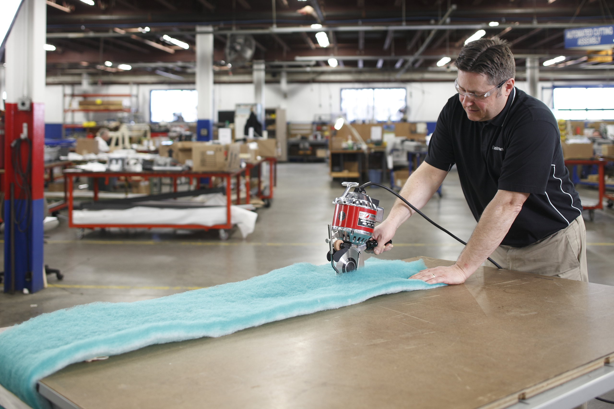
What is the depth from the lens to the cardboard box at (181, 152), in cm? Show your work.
Opposite edges: (170, 146), (192, 146)
Real size across the view ~ 28.9 cm
Size in the image = 192 - 170 = 22 px
Focal length ~ 480 px
Depth = focal length * real size / size in the image = 480 * 28.9 / 22 = 630.5 cm
